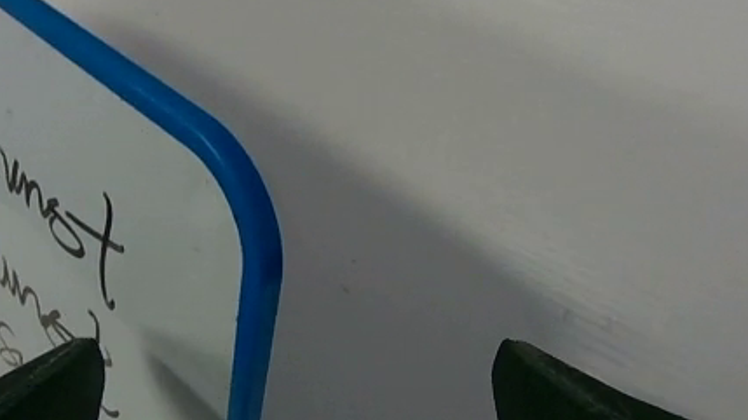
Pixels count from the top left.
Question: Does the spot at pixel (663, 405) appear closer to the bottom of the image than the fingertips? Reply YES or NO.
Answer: YES

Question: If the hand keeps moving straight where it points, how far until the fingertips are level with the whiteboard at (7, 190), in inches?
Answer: Around 2.1 in

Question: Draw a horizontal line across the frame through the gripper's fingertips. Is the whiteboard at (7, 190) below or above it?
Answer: Above

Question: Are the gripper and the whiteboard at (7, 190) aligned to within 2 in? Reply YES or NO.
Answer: NO

